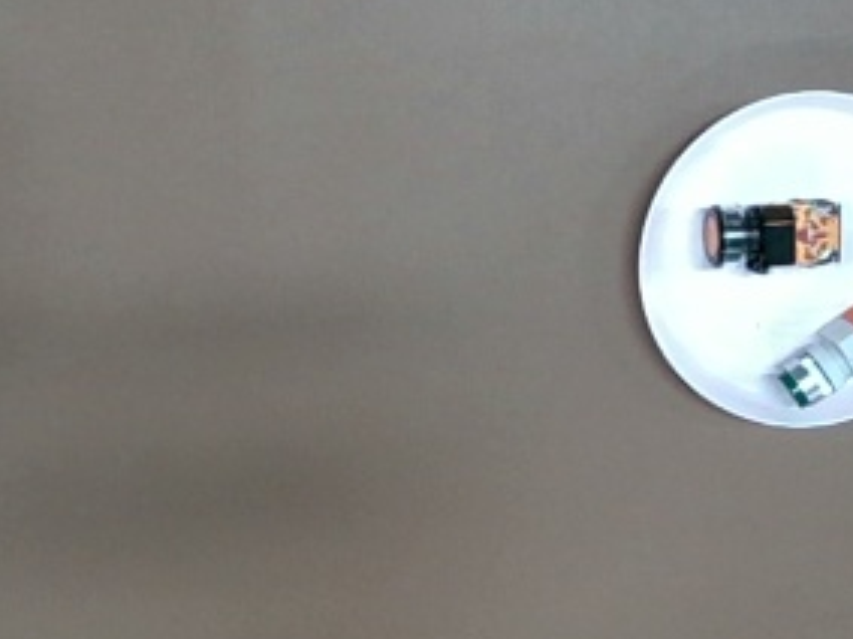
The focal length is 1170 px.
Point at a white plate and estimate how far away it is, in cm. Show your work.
Pixel: (727, 324)
Endpoints: (809, 94), (809, 426)
Apparent span = 426 − 94 = 332 px
Physical span ≈ 18.2 cm
Distance = focal length × physical span / apparent span = 1170 × 18.2 / 332 = 64.1 cm
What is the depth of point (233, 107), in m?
0.64
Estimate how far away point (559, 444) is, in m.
0.67
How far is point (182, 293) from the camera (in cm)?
66.3
